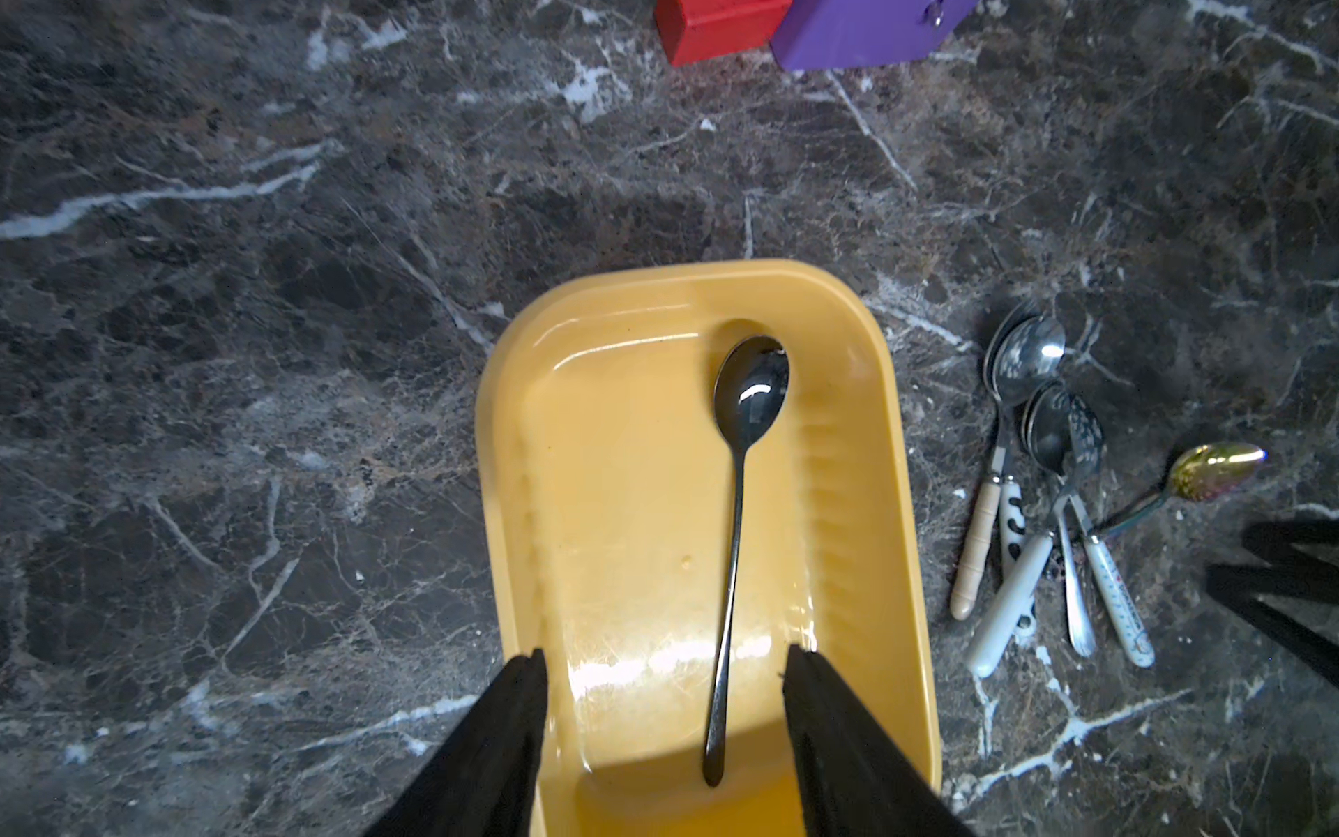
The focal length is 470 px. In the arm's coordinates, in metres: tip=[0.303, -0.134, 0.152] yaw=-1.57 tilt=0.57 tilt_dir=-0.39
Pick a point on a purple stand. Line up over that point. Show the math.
Purple stand: at (834, 33)
Going straight down, the gripper lands at: (593, 534)
Offset right in the image ≈ 0.117 m
Offset up in the image ≈ 0.236 m
Image right, in the arm's axes = (cos(yaw), sin(yaw)) = (cos(-1.57), sin(-1.57)) = (0.001, -1.000)
Image up, in the arm's axes = (-sin(yaw), cos(yaw)) = (1.000, 0.001)
Move = offset right * image right + offset up * image up = 0.117 * (0.001, -1.000) + 0.236 * (1.000, 0.001) = (0.236, -0.117) m
Goal = tip + move = (0.303, -0.134) + (0.236, -0.117) = (0.539, -0.251) m
Length of the move = sqrt(0.236^2 + (-0.117)^2) = 0.263 m
Lined up already (within 0.02 m)? 0.263 >= 0.02, so no
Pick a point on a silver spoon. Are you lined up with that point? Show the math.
Silver spoon: at (750, 381)
Going straight down, the gripper lands at: (593, 534)
Offset right in the image ≈ 0.071 m
Offset up in the image ≈ 0.069 m
Image right, in the arm's axes = (cos(yaw), sin(yaw)) = (cos(-1.57), sin(-1.57)) = (0.001, -1.000)
Image up, in the arm's axes = (-sin(yaw), cos(yaw)) = (1.000, 0.001)
Move = offset right * image right + offset up * image up = 0.071 * (0.001, -1.000) + 0.069 * (1.000, 0.001) = (0.069, -0.071) m
Goal = tip + move = (0.303, -0.134) + (0.069, -0.071) = (0.372, -0.205) m
Length of the move = sqrt(0.069^2 + (-0.071)^2) = 0.099 m
Lined up (within 0.02 m)? 0.099 >= 0.02, so no
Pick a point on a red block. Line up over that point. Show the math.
Red block: at (704, 27)
Going straight down, the gripper lands at: (593, 534)
Offset right in the image ≈ 0.047 m
Offset up in the image ≈ 0.225 m
Image right, in the arm's axes = (cos(yaw), sin(yaw)) = (cos(-1.57), sin(-1.57)) = (0.001, -1.000)
Image up, in the arm's axes = (-sin(yaw), cos(yaw)) = (1.000, 0.001)
Move = offset right * image right + offset up * image up = 0.047 * (0.001, -1.000) + 0.225 * (1.000, 0.001) = (0.225, -0.047) m
Goal = tip + move = (0.303, -0.134) + (0.225, -0.047) = (0.528, -0.181) m
Length of the move = sqrt(0.225^2 + (-0.047)^2) = 0.230 m
Lined up already (within 0.02 m)? 0.230 >= 0.02, so no
